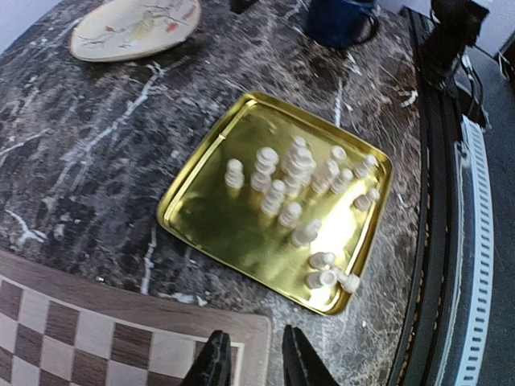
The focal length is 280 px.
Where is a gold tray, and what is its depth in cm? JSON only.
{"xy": [220, 220], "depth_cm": 23.4}
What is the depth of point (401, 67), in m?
0.353
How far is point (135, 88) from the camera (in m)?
0.290
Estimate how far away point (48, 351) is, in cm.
15.1
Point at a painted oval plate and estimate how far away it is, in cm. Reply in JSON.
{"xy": [125, 30], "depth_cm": 32.2}
